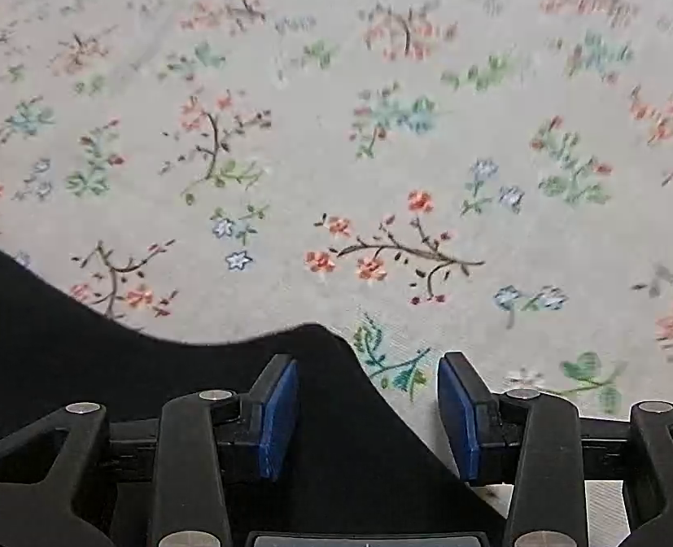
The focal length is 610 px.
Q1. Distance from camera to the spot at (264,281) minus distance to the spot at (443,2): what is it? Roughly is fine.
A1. about -10 cm

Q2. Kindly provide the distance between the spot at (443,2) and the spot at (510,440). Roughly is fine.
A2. about 28 cm

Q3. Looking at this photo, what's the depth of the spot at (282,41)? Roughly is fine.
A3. about 31 cm

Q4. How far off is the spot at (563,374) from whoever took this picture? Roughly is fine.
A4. about 18 cm

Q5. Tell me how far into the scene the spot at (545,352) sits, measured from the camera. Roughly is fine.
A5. about 18 cm

